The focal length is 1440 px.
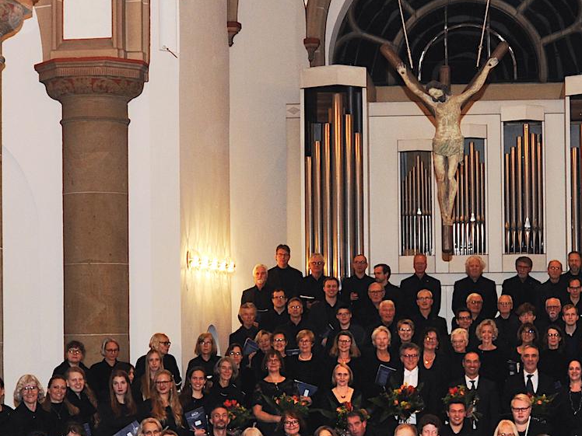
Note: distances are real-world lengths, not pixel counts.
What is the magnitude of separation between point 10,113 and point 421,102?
495 cm

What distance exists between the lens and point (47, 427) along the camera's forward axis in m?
10.3

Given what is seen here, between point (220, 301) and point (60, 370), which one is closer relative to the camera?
point (60, 370)

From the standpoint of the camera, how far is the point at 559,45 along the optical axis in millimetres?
19298

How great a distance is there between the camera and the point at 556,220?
17435 mm

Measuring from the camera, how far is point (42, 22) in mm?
13536

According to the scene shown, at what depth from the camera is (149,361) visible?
1153cm

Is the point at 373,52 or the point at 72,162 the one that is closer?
the point at 72,162

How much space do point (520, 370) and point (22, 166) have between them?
5.52m

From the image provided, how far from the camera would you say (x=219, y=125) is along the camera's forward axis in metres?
15.9

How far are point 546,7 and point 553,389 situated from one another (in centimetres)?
967

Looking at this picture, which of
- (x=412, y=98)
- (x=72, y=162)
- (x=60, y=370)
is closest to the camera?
(x=60, y=370)

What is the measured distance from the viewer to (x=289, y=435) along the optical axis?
9255mm

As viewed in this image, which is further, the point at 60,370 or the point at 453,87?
the point at 453,87

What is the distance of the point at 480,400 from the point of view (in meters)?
10.3

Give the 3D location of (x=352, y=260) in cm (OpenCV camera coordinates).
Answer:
(73, 51, 1715)

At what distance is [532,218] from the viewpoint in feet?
57.2

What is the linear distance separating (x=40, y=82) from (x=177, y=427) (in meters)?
4.95

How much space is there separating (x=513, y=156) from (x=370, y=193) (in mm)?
1836

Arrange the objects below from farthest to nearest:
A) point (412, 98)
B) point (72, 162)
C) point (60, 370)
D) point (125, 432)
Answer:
point (412, 98), point (72, 162), point (60, 370), point (125, 432)

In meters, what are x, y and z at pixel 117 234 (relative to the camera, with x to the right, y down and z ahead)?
(-1.59, 0.16, 13.66)

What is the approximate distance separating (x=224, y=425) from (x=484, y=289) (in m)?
5.64

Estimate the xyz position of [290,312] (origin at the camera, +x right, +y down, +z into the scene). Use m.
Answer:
(0.00, 0.86, 13.08)
